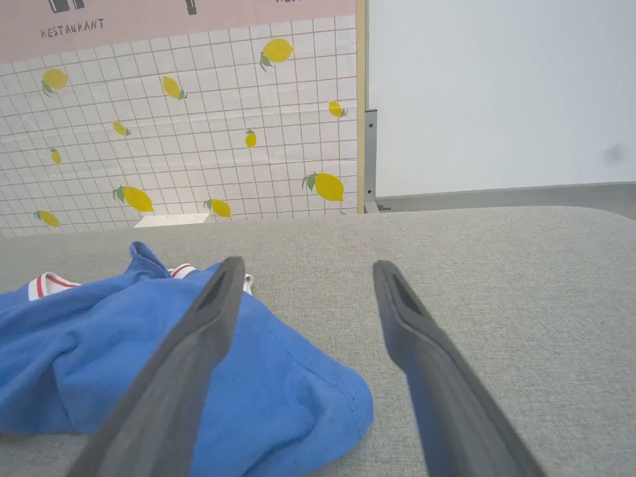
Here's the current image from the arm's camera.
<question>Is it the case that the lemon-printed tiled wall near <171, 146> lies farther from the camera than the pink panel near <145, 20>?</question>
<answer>yes</answer>
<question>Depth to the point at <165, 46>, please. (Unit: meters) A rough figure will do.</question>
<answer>0.69 meters, roughly.</answer>
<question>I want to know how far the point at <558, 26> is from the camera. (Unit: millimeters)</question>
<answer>About 804 millimeters.</answer>
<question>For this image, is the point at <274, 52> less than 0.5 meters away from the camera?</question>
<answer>no</answer>
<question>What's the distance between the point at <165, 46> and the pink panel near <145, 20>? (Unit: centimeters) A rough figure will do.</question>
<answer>Around 6 centimeters.</answer>
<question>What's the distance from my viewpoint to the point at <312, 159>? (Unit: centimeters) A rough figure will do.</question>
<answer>It's 82 centimeters away.</answer>
